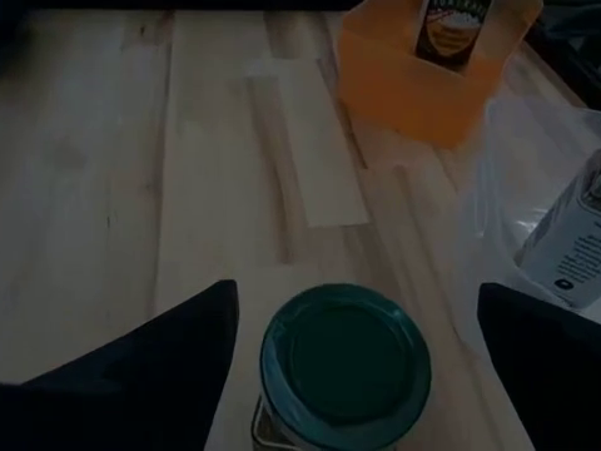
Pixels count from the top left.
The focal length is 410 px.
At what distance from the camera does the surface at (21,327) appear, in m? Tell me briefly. The surface at (21,327) sits 0.216 m from the camera.
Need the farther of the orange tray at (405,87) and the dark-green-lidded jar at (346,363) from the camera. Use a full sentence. Between the dark-green-lidded jar at (346,363) and the orange tray at (405,87), the one that lies farther from the camera is the orange tray.
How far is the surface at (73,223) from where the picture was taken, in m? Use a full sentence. From the lens, the surface at (73,223) is about 0.259 m away.
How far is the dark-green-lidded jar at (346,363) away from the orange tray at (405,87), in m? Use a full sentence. The distance from the dark-green-lidded jar at (346,363) to the orange tray at (405,87) is 0.255 m.
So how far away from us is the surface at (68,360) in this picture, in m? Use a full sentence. Measured from the camera, the surface at (68,360) is 0.206 m away.
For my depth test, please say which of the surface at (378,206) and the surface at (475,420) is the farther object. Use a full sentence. Comparing the surface at (378,206) with the surface at (475,420), the object at greater depth is the surface at (378,206).
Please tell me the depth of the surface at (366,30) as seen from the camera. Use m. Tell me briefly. The depth of the surface at (366,30) is 0.336 m.
